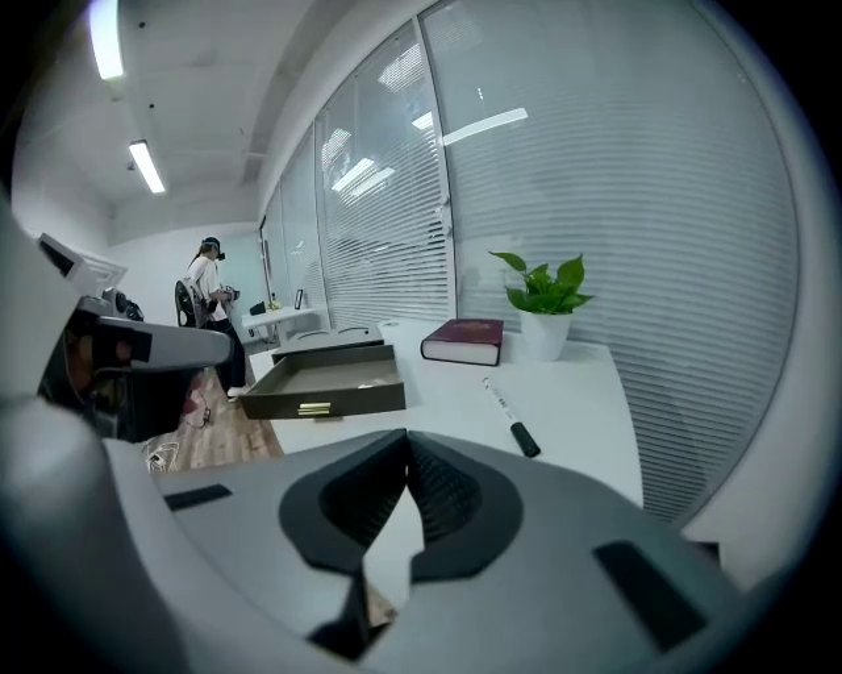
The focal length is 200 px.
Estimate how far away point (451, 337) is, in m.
0.411
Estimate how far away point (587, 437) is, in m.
0.162
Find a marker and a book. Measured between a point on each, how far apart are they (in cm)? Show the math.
Marker: at (509, 416), depth ≈ 20.8 cm
Book: at (463, 340), depth ≈ 38.8 cm
Gap in the image plane ≈ 8.6 cm
Depth gap = 38.8 - 20.8 = 18.0 cm
Distance = sqrt(gap in the image plane^2 + depth gap^2) = sqrt(8.6^2 + 18.0^2) = 19.9 cm
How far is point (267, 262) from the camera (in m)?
2.818
